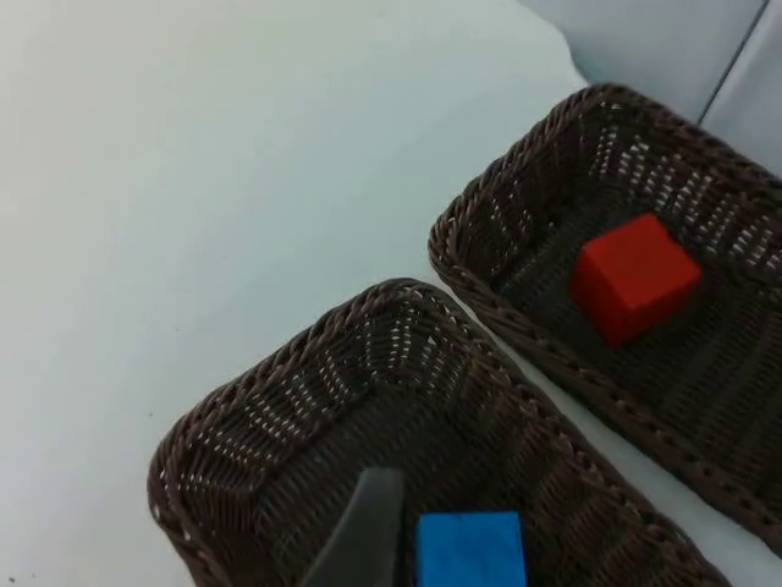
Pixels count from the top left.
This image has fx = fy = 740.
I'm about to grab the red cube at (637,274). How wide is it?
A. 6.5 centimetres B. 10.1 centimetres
A.
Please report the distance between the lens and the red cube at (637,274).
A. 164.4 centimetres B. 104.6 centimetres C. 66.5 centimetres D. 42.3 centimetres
D.
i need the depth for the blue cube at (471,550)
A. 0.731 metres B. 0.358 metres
B.
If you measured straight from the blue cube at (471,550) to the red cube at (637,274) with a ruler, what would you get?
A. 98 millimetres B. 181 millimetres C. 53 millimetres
B.
